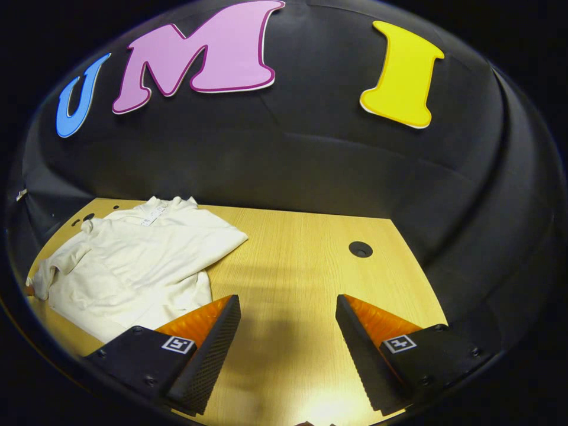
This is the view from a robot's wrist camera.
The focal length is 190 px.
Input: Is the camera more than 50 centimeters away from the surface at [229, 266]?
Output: No
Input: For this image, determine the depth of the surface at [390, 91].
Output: 23.8 centimeters
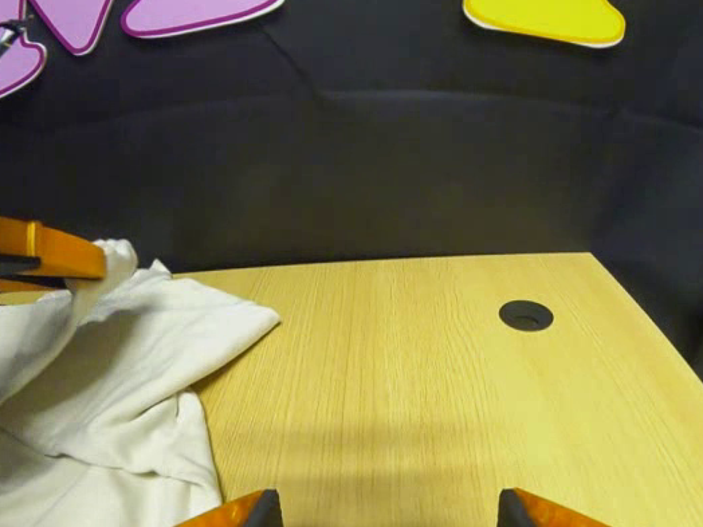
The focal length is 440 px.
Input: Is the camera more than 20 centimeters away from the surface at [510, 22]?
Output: Yes
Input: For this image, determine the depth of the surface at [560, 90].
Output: 36.6 centimeters
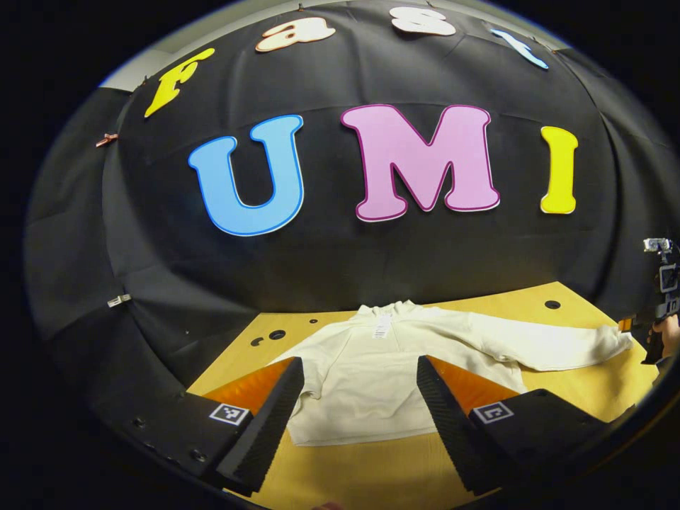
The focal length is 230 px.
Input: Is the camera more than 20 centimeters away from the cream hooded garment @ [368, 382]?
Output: Yes
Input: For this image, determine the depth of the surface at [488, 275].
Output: 54.4 centimeters
